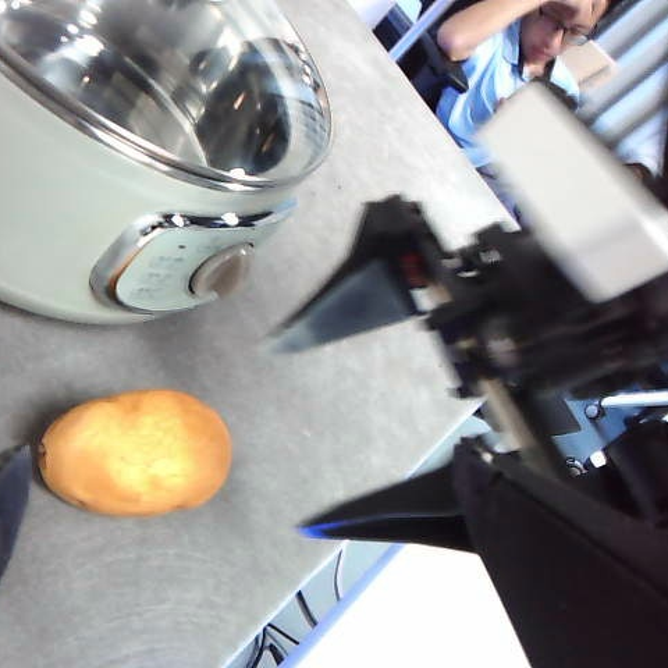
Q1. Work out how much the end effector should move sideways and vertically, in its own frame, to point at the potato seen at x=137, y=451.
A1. left 4.8 centimeters, then down 7.9 centimeters

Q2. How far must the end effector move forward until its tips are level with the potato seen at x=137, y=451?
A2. about 13.5 centimeters

